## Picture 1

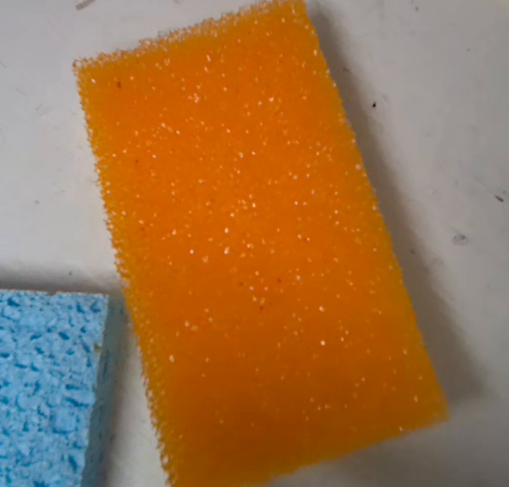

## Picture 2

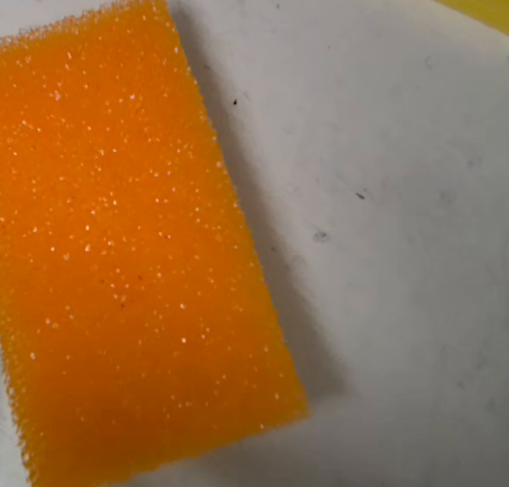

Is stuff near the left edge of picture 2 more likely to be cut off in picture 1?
no

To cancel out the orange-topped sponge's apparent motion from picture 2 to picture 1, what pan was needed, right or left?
right

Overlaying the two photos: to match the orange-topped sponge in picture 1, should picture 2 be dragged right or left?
right

